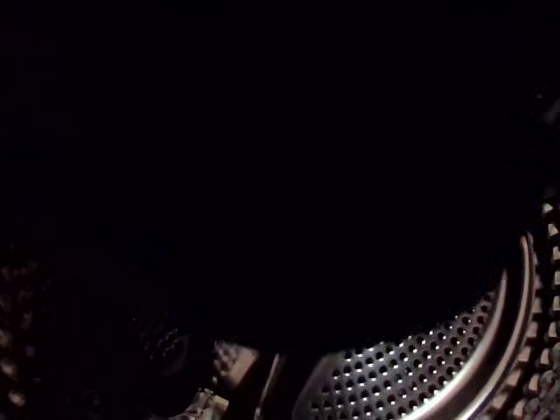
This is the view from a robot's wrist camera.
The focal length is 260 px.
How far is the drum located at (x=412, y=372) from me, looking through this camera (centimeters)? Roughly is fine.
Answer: 33
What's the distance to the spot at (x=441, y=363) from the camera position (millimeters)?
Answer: 327
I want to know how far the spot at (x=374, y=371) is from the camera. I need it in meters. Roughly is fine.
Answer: 0.34
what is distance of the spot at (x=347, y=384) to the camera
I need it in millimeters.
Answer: 331
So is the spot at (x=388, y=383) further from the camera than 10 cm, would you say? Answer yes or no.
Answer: yes
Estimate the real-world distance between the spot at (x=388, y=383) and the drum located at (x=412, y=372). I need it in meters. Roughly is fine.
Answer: 0.03
